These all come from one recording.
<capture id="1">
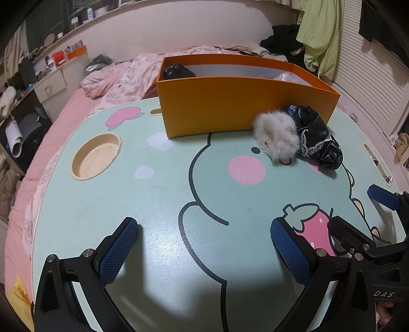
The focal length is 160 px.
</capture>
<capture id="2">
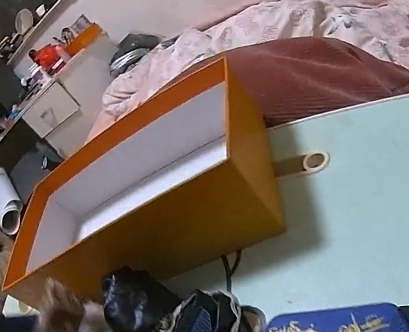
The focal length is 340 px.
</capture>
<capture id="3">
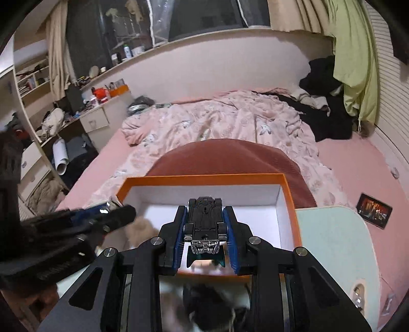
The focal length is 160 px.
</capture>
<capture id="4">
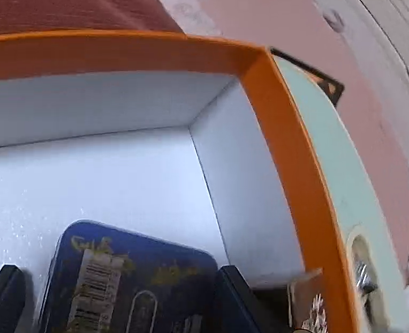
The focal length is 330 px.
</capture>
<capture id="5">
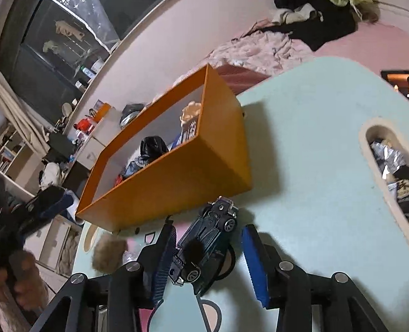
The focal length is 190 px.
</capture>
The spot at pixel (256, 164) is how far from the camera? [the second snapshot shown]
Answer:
205 mm
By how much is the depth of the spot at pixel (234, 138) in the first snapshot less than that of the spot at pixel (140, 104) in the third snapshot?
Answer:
1069 mm
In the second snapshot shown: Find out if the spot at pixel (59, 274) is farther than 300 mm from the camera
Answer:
no
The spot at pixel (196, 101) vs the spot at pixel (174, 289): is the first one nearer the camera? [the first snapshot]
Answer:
no
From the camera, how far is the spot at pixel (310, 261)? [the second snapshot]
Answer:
178 mm
